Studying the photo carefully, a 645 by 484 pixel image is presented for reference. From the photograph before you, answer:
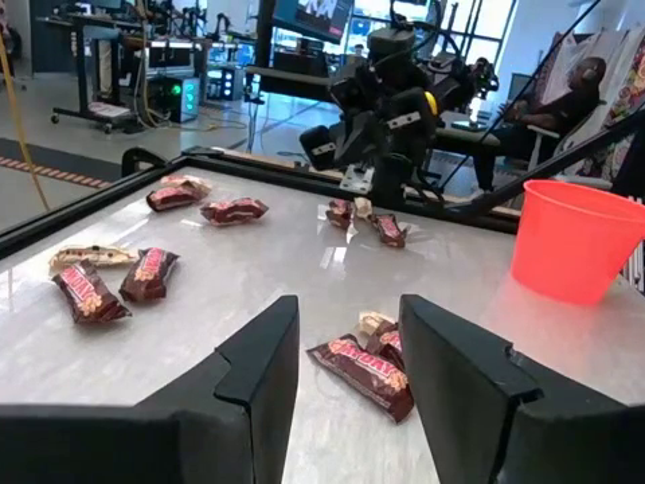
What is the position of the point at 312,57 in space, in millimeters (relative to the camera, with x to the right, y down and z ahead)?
(-34, -597, 1408)

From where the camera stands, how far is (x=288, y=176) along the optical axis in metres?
0.791

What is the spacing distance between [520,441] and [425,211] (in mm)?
720

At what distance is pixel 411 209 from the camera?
760 millimetres

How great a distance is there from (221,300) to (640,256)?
0.651 m

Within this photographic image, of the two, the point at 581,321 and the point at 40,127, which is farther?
the point at 40,127

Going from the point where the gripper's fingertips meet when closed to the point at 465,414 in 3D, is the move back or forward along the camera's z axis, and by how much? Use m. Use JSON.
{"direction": "back", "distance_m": 0.037}

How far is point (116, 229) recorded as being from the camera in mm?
513

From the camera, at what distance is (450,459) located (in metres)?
0.079

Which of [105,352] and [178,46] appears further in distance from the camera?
[178,46]

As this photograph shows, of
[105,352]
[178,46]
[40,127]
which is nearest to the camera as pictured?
[105,352]

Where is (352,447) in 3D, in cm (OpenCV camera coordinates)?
(1.9, 13.4, 28.2)

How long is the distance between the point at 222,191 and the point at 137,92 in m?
4.259

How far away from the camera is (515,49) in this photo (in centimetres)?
379.7

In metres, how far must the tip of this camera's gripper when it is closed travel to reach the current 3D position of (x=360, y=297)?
0.355

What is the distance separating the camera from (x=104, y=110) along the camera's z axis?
13.841 ft

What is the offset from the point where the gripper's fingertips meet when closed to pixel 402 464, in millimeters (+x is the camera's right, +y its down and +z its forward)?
(44, 122, 167)

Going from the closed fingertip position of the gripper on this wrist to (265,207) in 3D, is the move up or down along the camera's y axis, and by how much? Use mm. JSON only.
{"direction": "up", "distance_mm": 69}

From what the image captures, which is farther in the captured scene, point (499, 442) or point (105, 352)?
point (105, 352)

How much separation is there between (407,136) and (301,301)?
0.872 feet

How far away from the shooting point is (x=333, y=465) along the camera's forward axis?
0.877 ft

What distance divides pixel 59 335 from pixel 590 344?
19.34 inches

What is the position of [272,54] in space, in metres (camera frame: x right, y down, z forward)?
(-0.156, -0.576, 1.336)

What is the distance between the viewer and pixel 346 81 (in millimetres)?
563

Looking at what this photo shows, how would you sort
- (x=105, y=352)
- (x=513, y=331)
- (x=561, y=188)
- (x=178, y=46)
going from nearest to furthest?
(x=105, y=352) → (x=513, y=331) → (x=561, y=188) → (x=178, y=46)

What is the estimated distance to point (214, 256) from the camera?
0.494 meters

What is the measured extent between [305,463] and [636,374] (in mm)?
334
